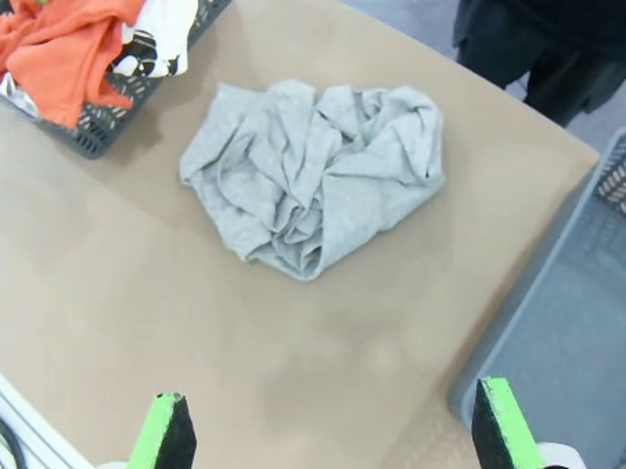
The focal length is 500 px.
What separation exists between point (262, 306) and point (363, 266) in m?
0.106

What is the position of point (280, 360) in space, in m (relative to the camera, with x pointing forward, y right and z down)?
(0.474, -0.032, 0.120)

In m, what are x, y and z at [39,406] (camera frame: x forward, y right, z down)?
(0.480, -0.306, 0.182)

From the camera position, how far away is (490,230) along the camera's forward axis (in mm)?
492

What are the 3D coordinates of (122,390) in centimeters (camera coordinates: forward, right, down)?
(47.8, -19.8, 15.7)

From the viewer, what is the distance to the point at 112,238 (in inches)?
20.53

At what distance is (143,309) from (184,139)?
0.190 meters

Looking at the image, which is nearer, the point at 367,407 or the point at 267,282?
the point at 367,407

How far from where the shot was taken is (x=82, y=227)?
1.732ft

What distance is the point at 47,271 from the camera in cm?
51.8

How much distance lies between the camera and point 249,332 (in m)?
0.484

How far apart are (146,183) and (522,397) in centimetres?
45.1

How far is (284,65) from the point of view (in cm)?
56.1

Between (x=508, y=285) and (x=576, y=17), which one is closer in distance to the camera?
(x=508, y=285)

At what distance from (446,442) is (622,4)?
589 mm

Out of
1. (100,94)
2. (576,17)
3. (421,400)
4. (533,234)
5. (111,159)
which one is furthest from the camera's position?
(576,17)

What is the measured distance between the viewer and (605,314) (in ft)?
1.498

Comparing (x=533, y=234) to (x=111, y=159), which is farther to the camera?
(x=111, y=159)

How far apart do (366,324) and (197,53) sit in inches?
14.73

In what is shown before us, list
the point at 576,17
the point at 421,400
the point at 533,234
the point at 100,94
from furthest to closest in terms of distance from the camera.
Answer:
the point at 576,17 > the point at 533,234 > the point at 421,400 > the point at 100,94

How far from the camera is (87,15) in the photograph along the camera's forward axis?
0.375 meters

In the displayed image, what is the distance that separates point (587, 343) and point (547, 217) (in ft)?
0.455

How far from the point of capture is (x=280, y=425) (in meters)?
0.458
